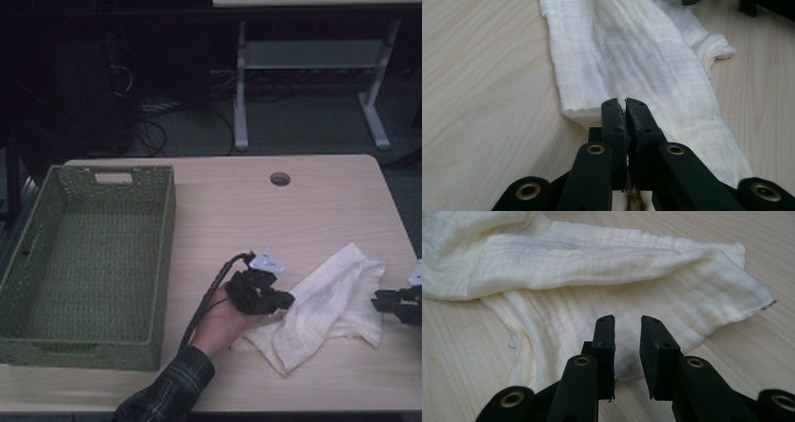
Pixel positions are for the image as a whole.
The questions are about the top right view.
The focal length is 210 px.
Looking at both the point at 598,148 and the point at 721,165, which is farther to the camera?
the point at 721,165

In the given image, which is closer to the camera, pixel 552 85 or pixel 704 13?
pixel 552 85

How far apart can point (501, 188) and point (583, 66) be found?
0.096 metres

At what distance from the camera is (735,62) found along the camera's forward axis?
0.208 m

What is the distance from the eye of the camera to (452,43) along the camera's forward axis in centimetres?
14.6

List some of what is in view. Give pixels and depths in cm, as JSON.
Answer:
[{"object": "table", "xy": [471, 84], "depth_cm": 13.5}, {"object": "cloth", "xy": [631, 49], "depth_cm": 14.8}]

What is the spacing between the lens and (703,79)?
0.133 m

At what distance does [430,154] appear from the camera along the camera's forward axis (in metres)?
0.110

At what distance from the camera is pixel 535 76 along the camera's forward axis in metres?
0.148

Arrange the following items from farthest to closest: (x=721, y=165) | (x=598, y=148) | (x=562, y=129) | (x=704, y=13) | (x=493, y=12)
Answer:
1. (x=704, y=13)
2. (x=493, y=12)
3. (x=562, y=129)
4. (x=721, y=165)
5. (x=598, y=148)

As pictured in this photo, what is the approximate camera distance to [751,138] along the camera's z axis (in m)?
0.166

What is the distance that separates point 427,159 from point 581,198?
0.350ft

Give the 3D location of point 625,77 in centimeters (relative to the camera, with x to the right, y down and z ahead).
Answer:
(1.1, -1.8, 13.4)

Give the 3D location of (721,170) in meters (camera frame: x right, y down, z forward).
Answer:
(0.057, 0.033, 0.106)

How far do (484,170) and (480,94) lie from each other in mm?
49

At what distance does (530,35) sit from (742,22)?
0.239 m

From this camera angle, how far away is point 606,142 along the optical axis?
0.256 feet

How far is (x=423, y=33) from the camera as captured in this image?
145 millimetres
